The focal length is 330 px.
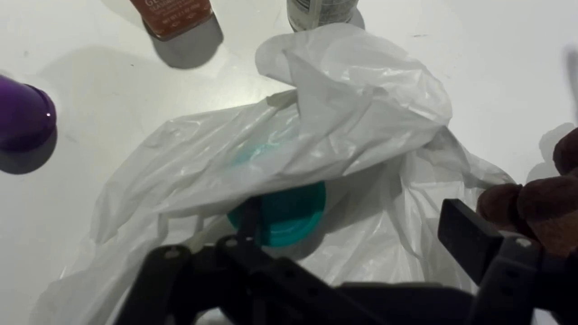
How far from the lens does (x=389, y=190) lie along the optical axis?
8.26 inches

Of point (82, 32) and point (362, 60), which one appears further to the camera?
point (82, 32)

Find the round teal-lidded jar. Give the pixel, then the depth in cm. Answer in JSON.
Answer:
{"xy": [295, 212], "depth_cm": 16.4}

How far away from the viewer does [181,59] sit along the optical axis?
0.745 ft

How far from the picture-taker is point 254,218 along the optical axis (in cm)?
13.4

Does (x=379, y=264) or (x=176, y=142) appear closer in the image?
(x=176, y=142)

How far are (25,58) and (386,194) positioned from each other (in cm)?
25.9

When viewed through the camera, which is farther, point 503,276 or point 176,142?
point 176,142

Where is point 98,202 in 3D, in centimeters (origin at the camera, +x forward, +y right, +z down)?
(19.3, -11.2, 2.2)

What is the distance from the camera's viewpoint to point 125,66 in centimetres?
22.6

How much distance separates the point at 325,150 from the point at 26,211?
205mm

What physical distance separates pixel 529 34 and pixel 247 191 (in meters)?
0.232

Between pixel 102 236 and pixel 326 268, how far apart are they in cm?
13.6

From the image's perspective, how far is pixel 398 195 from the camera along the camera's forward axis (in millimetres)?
207

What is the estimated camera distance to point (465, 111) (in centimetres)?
22.5

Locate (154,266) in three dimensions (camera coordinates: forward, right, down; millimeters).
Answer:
(101, -41, 31)

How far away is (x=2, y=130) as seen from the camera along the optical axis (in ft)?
0.616

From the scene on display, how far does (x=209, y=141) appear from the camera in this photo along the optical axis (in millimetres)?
180
